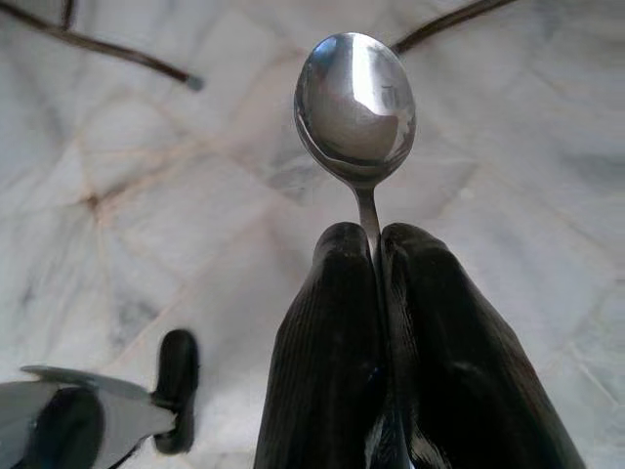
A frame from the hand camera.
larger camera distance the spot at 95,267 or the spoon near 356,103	The spot at 95,267.
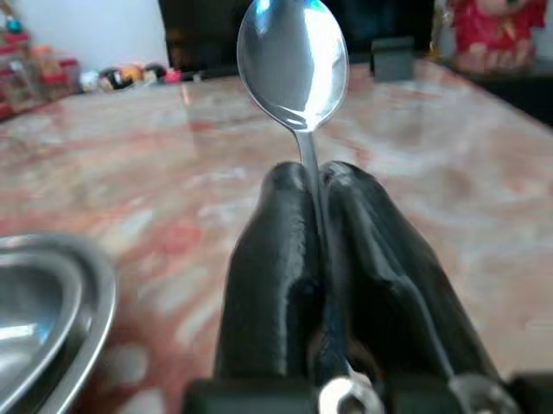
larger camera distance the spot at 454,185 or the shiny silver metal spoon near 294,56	The spot at 454,185.
